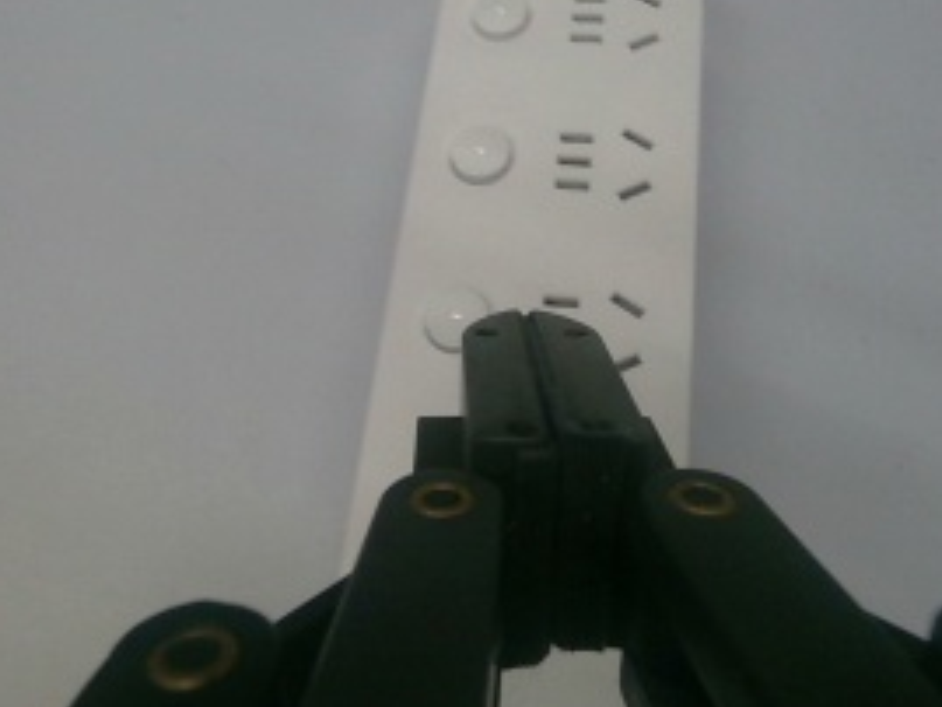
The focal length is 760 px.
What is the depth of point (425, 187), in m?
0.193
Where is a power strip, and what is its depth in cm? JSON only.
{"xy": [548, 225], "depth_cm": 18.4}
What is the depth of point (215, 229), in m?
0.226
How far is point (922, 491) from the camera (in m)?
0.177
